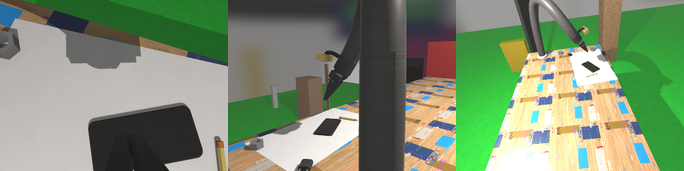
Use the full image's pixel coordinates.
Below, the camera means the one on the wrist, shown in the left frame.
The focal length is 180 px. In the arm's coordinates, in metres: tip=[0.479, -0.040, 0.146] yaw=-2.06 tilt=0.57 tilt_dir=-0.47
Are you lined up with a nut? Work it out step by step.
Nut: at (11, 46)
Going straight down, the gripper lands at: (123, 143)
Error right in the image ≈ -0.168 m
Error up in the image ≈ 0.145 m
Image right, in the arm's axes = (cos(yaw), sin(yaw)) = (cos(-2.06), sin(-2.06)) = (-0.470, -0.883)
Image up, in the arm's axes = (-sin(yaw), cos(yaw)) = (0.883, -0.470)
Move = error right * image right + error up * image up = -0.168 * (-0.470, -0.883) + 0.145 * (0.883, -0.470) = (0.207, 0.080) m
Target = tip + move = (0.479, -0.040) + (0.207, 0.080) = (0.686, 0.040) m
Length of the move = sqrt(0.207^2 + 0.080^2) = 0.222 m
Lined up (within 0.02 m)? 0.222 >= 0.02, so no
